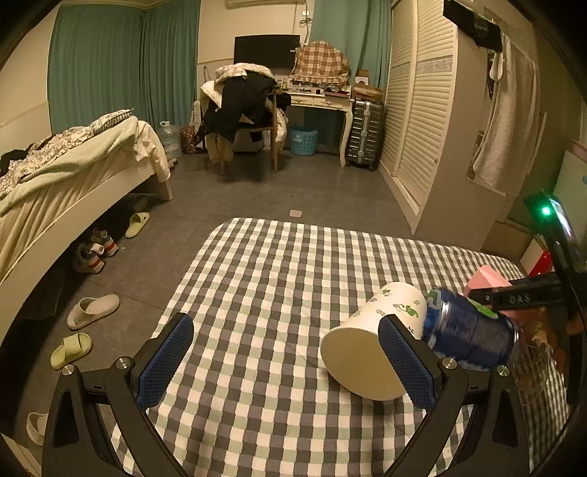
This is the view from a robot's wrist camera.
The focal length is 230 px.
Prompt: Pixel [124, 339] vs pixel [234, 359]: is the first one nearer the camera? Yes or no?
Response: no

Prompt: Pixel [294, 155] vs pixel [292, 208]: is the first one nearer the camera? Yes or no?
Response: no

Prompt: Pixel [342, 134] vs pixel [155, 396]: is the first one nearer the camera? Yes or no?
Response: no

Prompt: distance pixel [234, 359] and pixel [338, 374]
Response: Approximately 0.082 m.

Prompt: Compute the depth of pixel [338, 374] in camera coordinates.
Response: Roughly 0.148 m from the viewpoint.

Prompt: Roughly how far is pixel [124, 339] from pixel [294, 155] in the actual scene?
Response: Roughly 2.232 m in a straight line.

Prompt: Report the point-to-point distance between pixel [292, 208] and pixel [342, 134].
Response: Straight line: 1.292 m.

